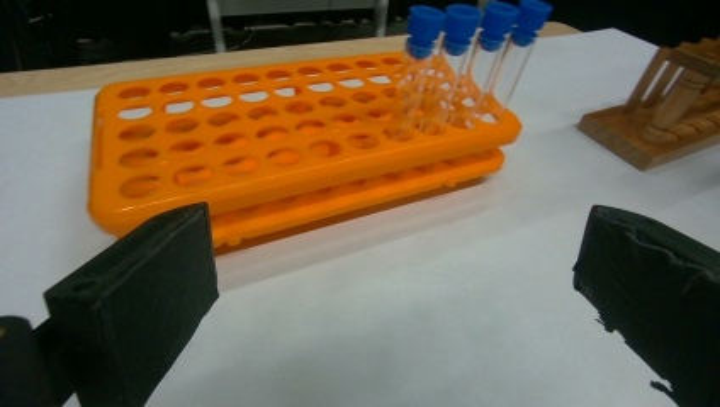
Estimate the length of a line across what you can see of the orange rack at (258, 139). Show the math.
Actual span ≈ 24.1 cm
Edges: (90, 173), (520, 125)
Span in the image = √((520 - 90)² + (173 - 125)²) = 433 px
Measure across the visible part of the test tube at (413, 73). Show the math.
Actual span ≈ 1.5 cm
Edges: (401, 71), (429, 76)
Span in the image = √((429 - 401)² + (76 - 71)²) = 28 px
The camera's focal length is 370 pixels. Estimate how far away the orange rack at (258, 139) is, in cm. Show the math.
Distance from the camera = focal length · actual span / span in the image = 370 · 24.1 / 433 = 20.6 cm
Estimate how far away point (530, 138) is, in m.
0.315
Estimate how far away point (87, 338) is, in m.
0.055
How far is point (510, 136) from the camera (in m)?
0.235
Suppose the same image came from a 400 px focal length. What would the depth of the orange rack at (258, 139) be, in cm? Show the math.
Distance from the camera = focal length · actual span / span in the image = 400 · 24.1 / 433 = 22.3 cm
